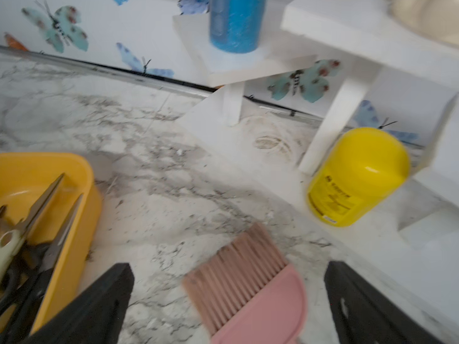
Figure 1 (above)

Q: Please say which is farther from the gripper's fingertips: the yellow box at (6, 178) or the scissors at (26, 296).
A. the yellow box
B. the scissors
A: A.
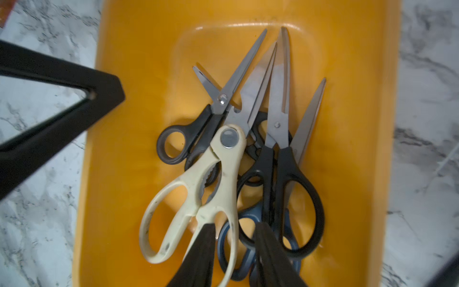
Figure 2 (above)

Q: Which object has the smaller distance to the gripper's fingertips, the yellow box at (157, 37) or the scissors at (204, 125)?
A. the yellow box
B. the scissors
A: B.
